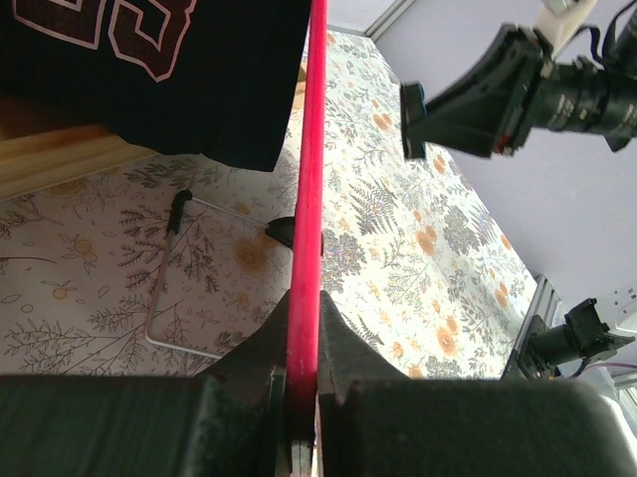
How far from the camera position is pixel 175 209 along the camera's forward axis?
0.40 m

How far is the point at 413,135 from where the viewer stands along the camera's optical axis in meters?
0.41

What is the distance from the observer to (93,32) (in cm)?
29.4

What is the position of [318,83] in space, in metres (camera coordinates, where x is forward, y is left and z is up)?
(0.132, 0.000, 0.048)

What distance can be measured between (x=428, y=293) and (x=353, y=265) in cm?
15.6

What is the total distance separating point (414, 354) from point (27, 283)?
1.380 ft

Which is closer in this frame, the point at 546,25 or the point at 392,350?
the point at 546,25

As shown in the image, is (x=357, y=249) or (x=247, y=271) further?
(x=357, y=249)

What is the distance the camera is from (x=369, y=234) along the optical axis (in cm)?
60.4

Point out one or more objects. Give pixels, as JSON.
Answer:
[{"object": "wire stand", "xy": [158, 281]}]

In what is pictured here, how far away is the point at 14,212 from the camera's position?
299 millimetres

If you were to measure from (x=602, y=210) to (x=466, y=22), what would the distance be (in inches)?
20.41

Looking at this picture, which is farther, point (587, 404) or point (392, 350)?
point (392, 350)

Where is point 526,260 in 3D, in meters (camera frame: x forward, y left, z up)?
(1.052, -0.509, -0.055)

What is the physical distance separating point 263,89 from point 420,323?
38.0 centimetres

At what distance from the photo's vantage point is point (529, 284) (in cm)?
93.8

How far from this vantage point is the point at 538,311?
0.90 m

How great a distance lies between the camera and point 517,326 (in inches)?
31.04
